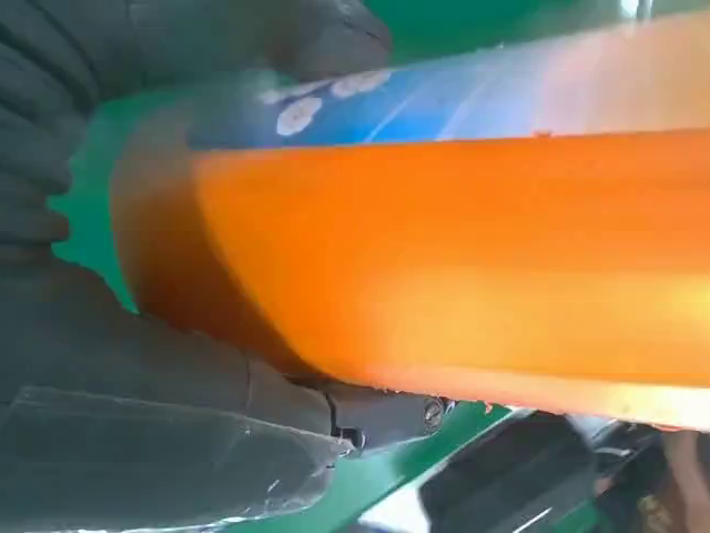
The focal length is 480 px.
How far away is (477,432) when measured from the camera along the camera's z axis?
620mm

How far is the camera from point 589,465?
2.247 ft

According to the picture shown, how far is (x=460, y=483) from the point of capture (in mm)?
658

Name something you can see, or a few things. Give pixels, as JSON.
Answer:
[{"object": "orange bottle", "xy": [547, 245]}]

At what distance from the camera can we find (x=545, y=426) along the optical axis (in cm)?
67.1

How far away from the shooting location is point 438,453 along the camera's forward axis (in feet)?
2.04
